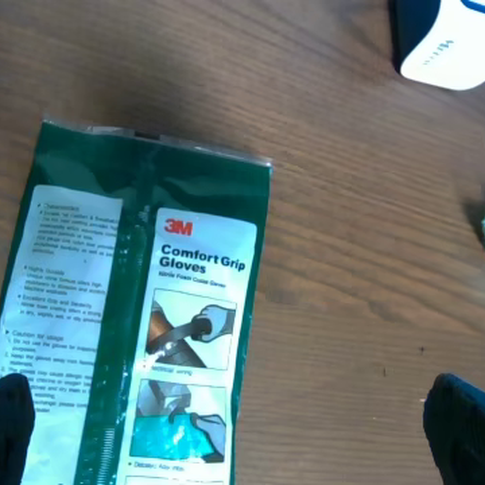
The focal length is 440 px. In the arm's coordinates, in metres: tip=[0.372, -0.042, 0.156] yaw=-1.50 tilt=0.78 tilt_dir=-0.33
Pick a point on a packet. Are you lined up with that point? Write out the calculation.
Packet: pixel (124, 321)
Spot straight below the gripper: (120, 371)
Offset right in the image ≈ 0.000 m
Offset up in the image ≈ 0.026 m
Image right, in the arm's axes = (cos(yaw), sin(yaw)) = (cos(-1.50), sin(-1.50)) = (0.071, -0.997)
Image up, in the arm's axes = (-sin(yaw), cos(yaw)) = (0.997, 0.071)
Move = offset right × image right + offset up × image up = 0.000 × (0.071, -0.997) + 0.026 × (0.997, 0.071) = (0.026, 0.002) m
New position = tip + move = (0.372, -0.042) + (0.026, 0.002) = (0.398, -0.040) m
Length of the move = √(0.026² + 0.002²) = 0.026 m
Lined up (within 0.02 m)? 0.026 ≥ 0.02, so no
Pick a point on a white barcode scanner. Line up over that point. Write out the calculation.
White barcode scanner: pixel (460, 35)
Spot straight below the gripper: (120, 371)
Offset right in the image ≈ 0.230 m
Offset up in the image ≈ 0.246 m
Image right, in the arm's axes = (cos(yaw), sin(yaw)) = (cos(-1.50), sin(-1.50)) = (0.071, -0.997)
Image up, in the arm's axes = (-sin(yaw), cos(yaw)) = (0.997, 0.071)
Move = offset right × image right + offset up × image up = 0.230 × (0.071, -0.997) + 0.246 × (0.997, 0.071) = (0.262, -0.212) m
New position = tip + move = (0.372, -0.042) + (0.262, -0.212) = (0.634, -0.254) m
Length of the move = √(0.262² + (-0.212)²) = 0.337 m
Lined up before moving (within 0.02 m)? 0.337 ≥ 0.02, so no
